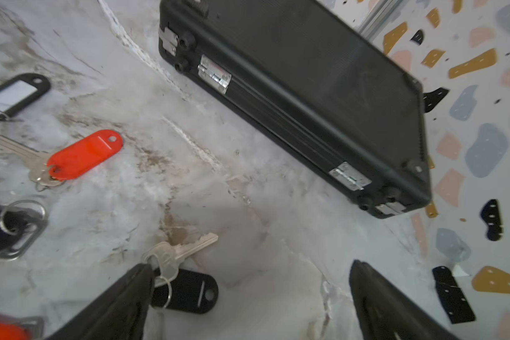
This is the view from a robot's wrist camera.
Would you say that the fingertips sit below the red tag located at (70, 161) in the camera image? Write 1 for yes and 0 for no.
1
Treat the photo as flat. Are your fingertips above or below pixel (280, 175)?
below
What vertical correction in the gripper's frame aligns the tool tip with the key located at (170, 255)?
down: 38 mm
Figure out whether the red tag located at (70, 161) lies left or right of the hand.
left
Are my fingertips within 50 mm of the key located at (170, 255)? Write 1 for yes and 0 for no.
0
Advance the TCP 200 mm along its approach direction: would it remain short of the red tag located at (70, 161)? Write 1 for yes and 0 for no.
0
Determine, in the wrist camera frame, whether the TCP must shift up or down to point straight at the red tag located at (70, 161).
up
